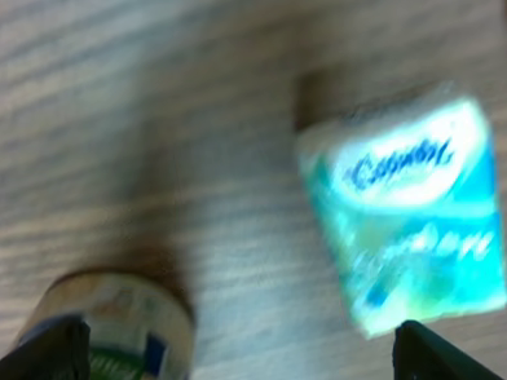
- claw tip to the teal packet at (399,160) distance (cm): 6.2
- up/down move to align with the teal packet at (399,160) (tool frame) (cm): 2.9 up
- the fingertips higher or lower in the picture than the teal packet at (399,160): lower
